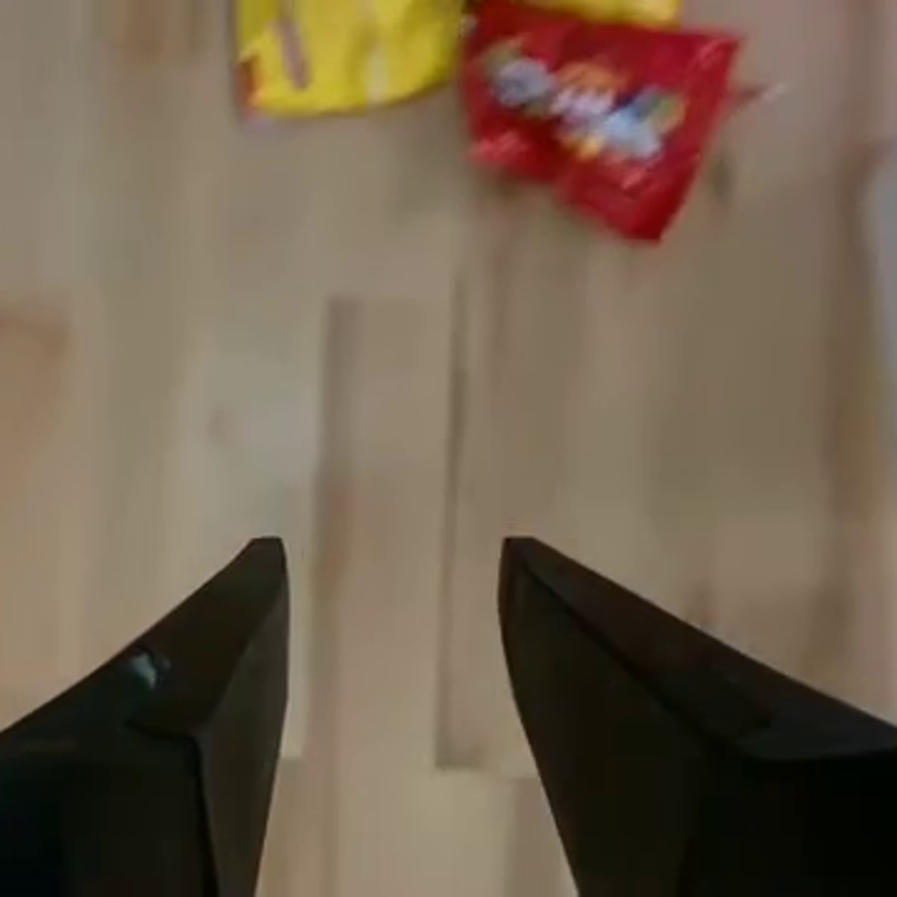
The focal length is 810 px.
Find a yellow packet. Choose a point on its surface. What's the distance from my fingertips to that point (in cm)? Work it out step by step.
Where the fingertips would meet: pixel (415, 583), depth ≈ 10.9 cm
Yellow packet: pixel (332, 53), depth ≈ 26.4 cm
Forward = object depth − fingertip depth = 26.4 − 10.9 = 15.5 cm
Right of the fingertips ≈ -1.2 cm
Down from the fingertips ≈ -14.7 cm
Total distance = √(forward² + right² + down²) = √(15.5² + (-1.2)² + (-14.7)²) = 21.4 cm
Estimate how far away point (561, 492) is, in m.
0.265
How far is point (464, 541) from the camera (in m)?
0.268
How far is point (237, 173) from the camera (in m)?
0.275
